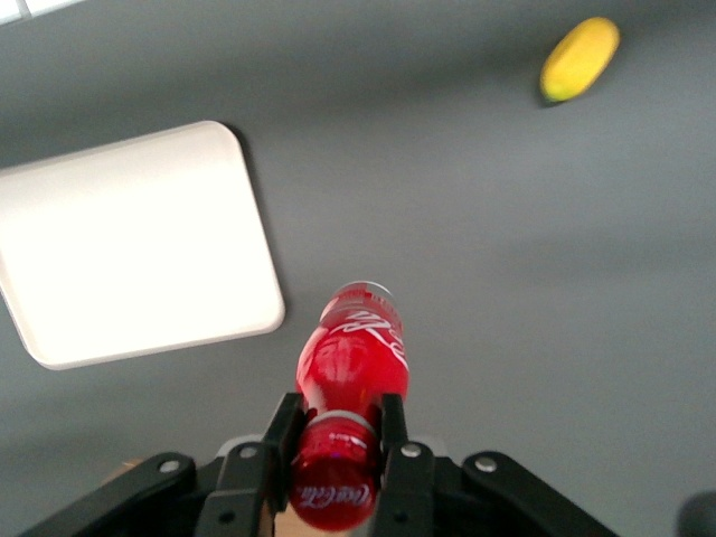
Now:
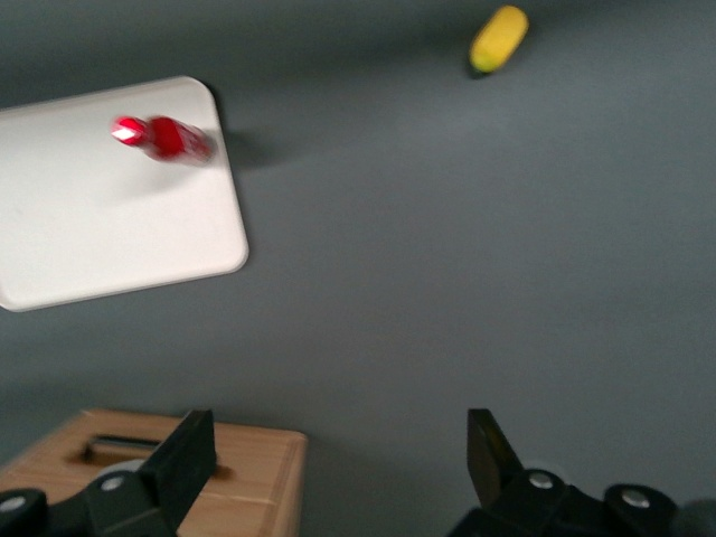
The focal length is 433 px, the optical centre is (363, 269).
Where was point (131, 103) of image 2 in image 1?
[151, 152]
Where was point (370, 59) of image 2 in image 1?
[420, 89]
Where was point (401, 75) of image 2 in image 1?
[456, 106]
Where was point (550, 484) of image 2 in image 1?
on the gripper
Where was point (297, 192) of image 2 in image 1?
[337, 244]
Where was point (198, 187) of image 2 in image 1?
[229, 241]
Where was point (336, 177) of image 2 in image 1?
[381, 226]
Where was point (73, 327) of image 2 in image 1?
[110, 384]
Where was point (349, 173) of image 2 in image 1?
[396, 221]
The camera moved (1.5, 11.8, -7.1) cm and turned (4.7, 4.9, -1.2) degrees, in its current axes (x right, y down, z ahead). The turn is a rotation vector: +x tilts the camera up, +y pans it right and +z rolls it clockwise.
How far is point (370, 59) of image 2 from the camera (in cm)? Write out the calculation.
In image 1: (420, 89)
Lens distortion: small
Corrected for the turn = (420, 89) rotated by (-4.7, -4.9, 1.2) degrees = (385, 131)
Shift in y = 131 - 59 = 72 px
Pixels from centre = 131 - 269 = -138 px
Depth = (focal length * move down - pixels from centre * move ahead) / shift = (433 * 11.8 - (-138) * (-7.1)) / 72 = (5109.4 - 979.8) / 72 = 4129.6 / 72 = 57.4 cm
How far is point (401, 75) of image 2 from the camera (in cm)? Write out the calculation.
In image 1: (456, 106)
Lens distortion: small
Corrected for the turn = (456, 106) rotated by (-4.7, -4.9, 1.2) degrees = (419, 149)
Shift in y = 149 - 75 = 74 px
Pixels from centre = 149 - 269 = -120 px
Depth = (focal length * move down - pixels from centre * move ahead) / shift = (433 * 11.8 - (-120) * (-7.1)) / 74 = (5109.4 - 852) / 74 = 4257.4 / 74 = 57.5 cm
